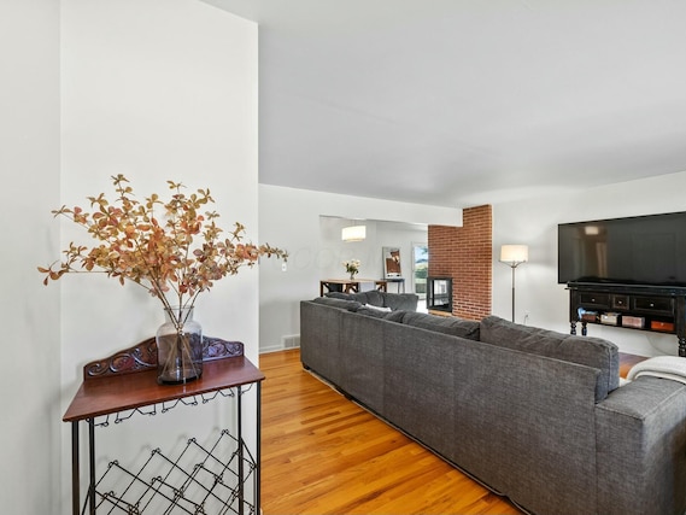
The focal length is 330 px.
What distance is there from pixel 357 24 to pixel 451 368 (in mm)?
1775

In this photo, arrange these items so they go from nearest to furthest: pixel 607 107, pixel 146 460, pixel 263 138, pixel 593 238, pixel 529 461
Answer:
pixel 146 460 → pixel 529 461 → pixel 607 107 → pixel 263 138 → pixel 593 238

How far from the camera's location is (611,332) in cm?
433

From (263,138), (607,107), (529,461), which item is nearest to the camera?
(529,461)

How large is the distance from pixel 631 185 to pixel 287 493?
16.6ft

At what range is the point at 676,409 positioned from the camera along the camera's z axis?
132 centimetres

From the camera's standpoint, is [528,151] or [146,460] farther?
[528,151]

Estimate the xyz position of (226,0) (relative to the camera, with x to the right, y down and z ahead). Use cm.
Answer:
(-46, -102, 132)

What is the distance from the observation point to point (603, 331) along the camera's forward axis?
4.41m

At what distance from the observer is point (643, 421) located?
1.15 metres

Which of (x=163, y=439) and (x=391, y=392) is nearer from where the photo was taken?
(x=163, y=439)

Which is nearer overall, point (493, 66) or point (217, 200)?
point (217, 200)

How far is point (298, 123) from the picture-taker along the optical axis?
2444mm

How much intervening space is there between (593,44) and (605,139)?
155 centimetres

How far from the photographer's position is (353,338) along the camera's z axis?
2722mm

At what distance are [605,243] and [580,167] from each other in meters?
1.39

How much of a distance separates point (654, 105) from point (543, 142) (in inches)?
28.9

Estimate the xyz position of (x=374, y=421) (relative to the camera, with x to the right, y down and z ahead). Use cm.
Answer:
(23, 121, 244)

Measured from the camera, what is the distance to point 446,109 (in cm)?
217

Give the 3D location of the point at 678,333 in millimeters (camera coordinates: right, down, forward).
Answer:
(3454, 781, 3353)

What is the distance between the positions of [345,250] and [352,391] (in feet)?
15.1

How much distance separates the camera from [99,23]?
46.5 inches

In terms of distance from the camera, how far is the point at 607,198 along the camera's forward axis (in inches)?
170
